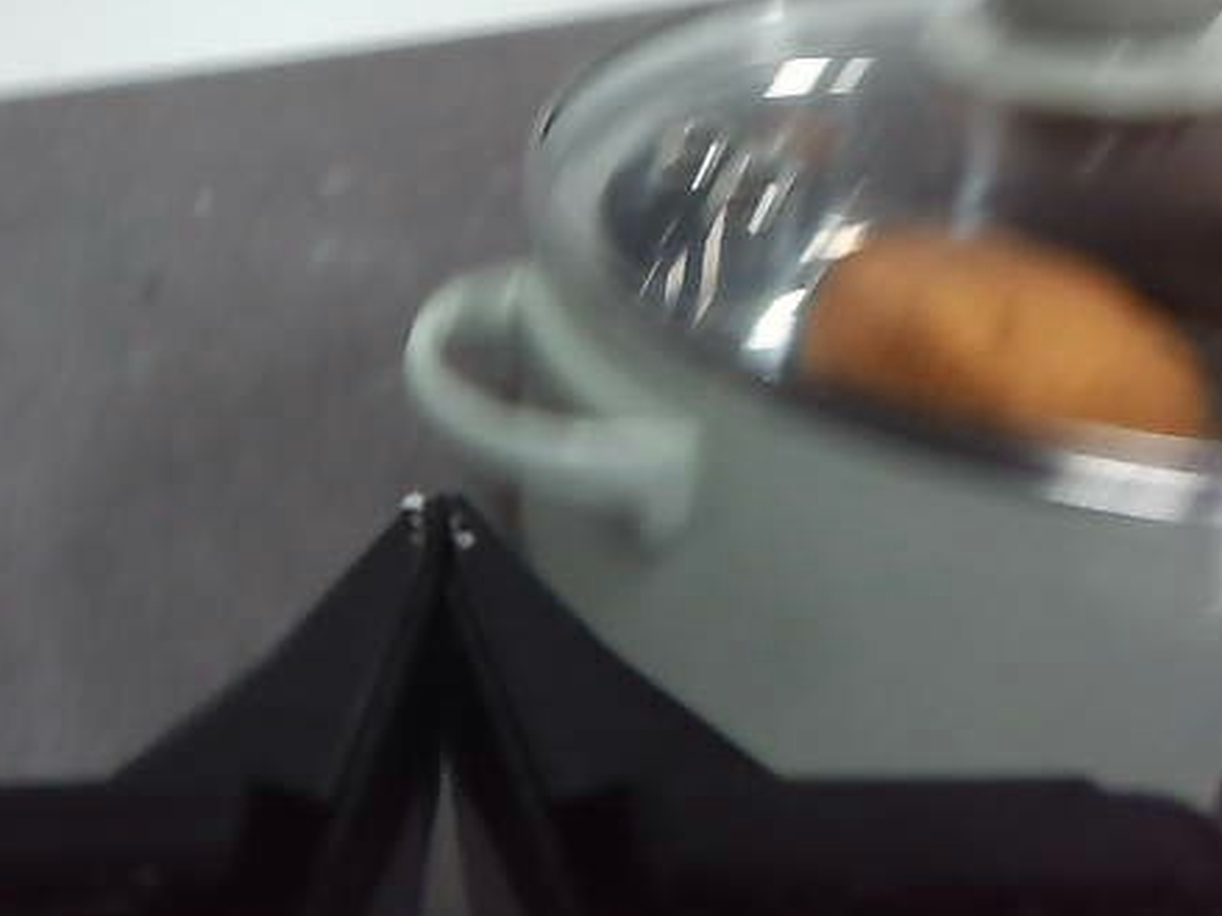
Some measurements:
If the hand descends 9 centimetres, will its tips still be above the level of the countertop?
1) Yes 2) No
1)
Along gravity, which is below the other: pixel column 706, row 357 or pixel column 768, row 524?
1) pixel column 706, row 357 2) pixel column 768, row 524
2)
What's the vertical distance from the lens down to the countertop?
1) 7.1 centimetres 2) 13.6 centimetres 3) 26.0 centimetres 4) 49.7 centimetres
3)
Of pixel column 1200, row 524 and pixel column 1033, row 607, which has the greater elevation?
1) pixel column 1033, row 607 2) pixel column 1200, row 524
2)
